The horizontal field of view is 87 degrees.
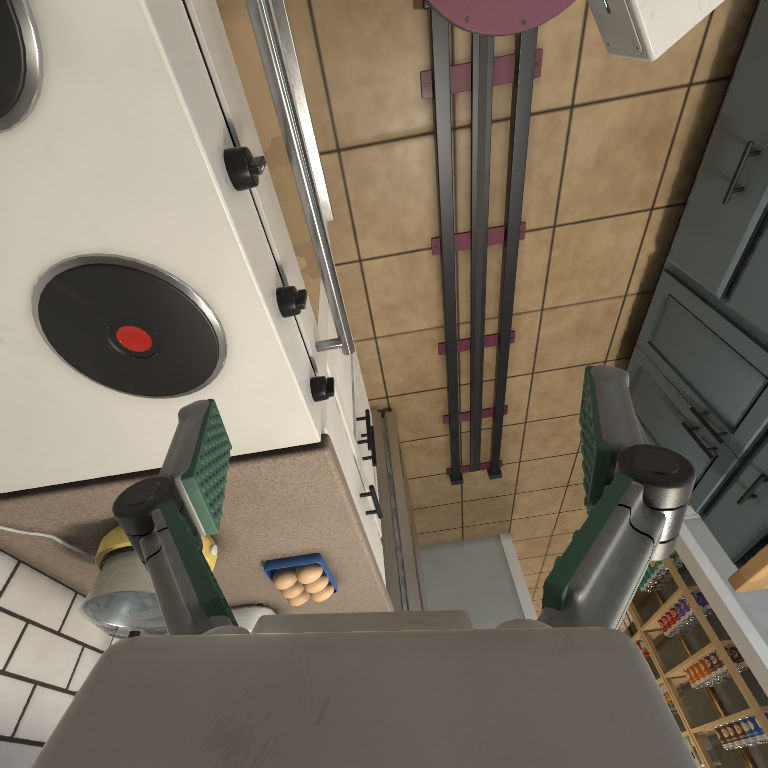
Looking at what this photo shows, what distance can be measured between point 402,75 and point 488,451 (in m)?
1.716

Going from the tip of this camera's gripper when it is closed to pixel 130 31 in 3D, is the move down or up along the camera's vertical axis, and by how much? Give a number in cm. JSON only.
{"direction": "up", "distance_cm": 26.0}

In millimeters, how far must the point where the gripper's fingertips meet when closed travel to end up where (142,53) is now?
339

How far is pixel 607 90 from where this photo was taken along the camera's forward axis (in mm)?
1111

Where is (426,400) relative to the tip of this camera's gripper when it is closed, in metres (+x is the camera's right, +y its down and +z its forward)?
(0.194, 0.067, 1.724)

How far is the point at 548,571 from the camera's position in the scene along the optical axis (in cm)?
342.4

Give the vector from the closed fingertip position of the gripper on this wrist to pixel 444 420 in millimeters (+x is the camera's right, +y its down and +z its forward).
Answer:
(291, 168, 1813)

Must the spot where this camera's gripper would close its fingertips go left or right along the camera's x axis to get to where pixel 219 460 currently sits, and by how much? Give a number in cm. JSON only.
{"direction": "left", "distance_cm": 6.4}

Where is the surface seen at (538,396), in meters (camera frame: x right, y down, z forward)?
(0.738, 0.060, 1.929)

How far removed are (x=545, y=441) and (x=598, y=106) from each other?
153.1 cm

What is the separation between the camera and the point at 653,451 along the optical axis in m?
0.099

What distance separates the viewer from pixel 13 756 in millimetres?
686

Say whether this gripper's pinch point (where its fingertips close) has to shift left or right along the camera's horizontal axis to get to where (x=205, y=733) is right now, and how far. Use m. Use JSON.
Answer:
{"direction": "left", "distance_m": 0.025}

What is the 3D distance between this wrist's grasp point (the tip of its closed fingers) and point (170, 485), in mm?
80

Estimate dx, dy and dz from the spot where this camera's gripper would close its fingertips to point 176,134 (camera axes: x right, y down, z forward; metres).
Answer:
(-0.174, -0.214, 0.173)

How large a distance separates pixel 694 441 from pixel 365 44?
5.047 feet

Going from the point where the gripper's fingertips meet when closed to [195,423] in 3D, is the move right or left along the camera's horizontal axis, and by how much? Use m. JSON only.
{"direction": "left", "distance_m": 0.070}

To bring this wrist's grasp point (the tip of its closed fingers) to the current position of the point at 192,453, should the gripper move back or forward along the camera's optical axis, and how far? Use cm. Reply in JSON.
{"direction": "back", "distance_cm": 3.2}

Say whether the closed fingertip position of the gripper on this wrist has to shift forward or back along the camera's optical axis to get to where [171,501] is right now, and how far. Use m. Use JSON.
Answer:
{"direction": "back", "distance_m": 0.050}

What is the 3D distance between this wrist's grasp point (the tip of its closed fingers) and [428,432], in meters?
1.911
